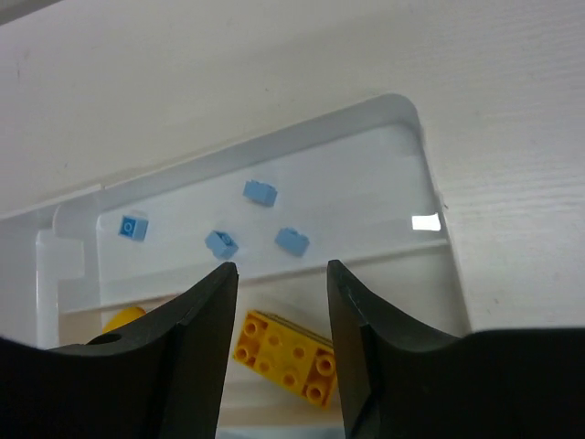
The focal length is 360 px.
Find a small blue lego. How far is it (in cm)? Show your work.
Position in the image: (295, 242)
Opposite edges: (278, 234), (306, 248)
Size in the image = √((306 − 278)² + (248 − 234)²) = 31 px
True size ≈ 1.9 cm
Depth = focal length × true size / size in the image = 360 × 1.9 / 31 = 22.1 cm
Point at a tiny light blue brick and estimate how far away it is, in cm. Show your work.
Position in the image: (260, 192)
Opposite edges: (244, 187), (275, 198)
Size in the image = √((275 − 244)² + (198 − 187)²) = 33 px
True size ≈ 2.1 cm
Depth = focal length × true size / size in the image = 360 × 2.1 / 33 = 22.9 cm
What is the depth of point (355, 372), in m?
0.07
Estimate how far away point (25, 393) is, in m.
0.04
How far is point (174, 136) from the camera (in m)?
0.28
